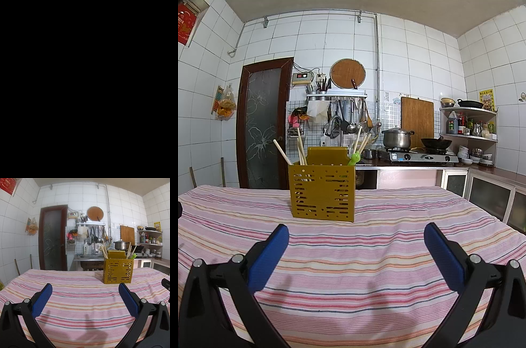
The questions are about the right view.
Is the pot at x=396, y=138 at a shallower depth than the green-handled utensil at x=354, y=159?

No

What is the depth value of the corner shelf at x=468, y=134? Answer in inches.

57.7 inches

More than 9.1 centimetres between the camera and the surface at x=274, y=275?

Yes

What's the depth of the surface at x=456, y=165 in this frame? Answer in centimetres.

134.3 centimetres

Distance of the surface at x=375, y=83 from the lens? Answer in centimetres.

156.9 centimetres

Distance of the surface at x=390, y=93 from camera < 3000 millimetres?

Yes

